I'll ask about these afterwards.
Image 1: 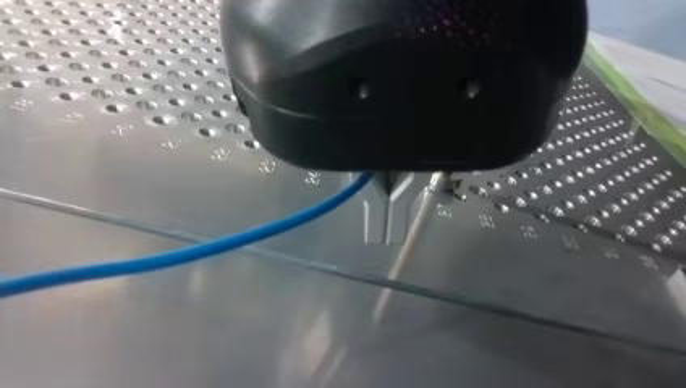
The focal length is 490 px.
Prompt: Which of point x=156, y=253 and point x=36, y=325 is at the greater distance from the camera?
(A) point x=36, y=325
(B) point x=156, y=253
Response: B

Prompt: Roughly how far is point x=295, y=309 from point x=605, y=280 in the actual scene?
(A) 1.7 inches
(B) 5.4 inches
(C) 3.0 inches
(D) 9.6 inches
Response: B

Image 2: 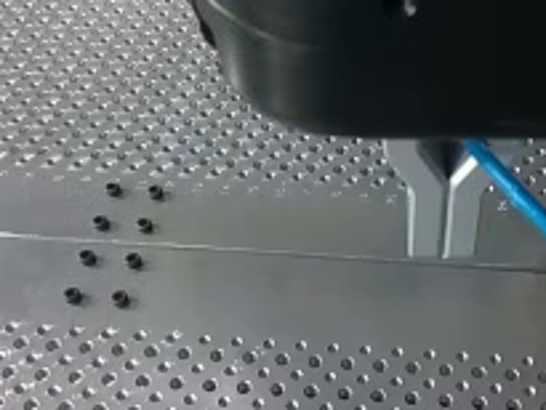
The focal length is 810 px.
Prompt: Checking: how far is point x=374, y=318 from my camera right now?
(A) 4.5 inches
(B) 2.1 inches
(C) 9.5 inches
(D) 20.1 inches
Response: D

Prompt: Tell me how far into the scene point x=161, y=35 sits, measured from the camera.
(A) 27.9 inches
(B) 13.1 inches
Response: A

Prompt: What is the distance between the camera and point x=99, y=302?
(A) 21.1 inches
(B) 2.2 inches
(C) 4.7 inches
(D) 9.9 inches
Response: A

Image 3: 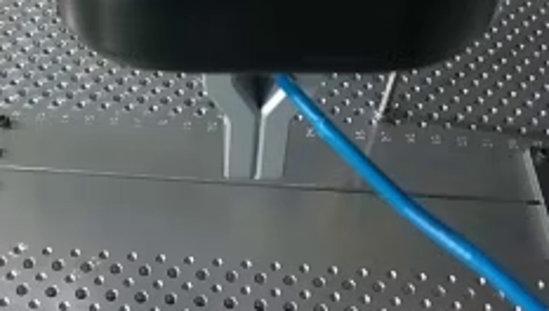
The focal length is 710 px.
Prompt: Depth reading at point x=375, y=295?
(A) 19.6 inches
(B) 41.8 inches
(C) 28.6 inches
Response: A

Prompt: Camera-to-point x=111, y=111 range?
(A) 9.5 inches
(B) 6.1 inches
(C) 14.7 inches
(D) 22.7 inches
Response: D

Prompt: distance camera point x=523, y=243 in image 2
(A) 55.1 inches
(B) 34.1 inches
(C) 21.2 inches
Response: C

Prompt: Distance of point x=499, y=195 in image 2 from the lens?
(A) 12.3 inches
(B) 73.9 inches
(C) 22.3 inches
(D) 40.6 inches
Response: C

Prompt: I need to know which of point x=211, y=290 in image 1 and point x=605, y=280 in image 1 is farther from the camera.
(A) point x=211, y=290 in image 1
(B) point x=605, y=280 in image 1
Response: B

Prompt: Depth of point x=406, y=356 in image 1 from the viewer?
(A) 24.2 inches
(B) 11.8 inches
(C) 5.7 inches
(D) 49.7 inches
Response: C

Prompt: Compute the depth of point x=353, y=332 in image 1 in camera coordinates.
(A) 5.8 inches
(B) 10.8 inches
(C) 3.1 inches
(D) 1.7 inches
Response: A

